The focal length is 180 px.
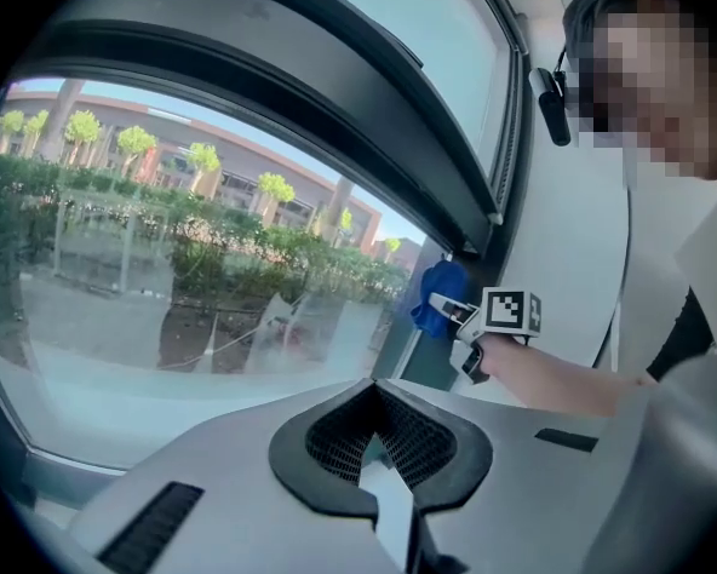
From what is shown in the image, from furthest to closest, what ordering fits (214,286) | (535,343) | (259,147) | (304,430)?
(535,343) > (214,286) > (259,147) > (304,430)

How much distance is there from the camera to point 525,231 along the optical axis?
0.972ft

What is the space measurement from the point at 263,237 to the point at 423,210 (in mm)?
235

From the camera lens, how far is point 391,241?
0.325 m

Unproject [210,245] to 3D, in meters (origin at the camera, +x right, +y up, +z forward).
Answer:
(-0.178, 0.050, 0.186)

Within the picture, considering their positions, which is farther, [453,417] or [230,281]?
[230,281]

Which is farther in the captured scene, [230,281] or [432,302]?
[432,302]

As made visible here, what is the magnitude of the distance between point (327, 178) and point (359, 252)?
0.126 m

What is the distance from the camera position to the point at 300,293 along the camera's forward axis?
280mm

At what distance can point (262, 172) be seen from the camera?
0.182 metres

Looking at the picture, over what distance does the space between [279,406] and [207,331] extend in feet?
0.764

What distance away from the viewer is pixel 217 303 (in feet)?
0.710

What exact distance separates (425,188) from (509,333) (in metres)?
0.213

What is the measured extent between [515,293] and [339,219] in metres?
0.267

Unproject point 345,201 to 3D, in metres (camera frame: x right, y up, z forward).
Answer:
(-0.019, 0.123, 0.251)

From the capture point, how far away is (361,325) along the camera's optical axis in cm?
37.4

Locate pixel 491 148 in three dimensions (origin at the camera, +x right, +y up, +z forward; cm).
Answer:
(30.8, 33.3, 31.2)

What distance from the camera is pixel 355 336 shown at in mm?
377

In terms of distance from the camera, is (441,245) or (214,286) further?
(441,245)

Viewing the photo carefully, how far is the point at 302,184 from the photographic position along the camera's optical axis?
0.212m

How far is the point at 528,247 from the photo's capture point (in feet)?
0.946

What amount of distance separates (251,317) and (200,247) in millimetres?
120

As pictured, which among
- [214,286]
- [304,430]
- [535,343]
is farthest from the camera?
[535,343]
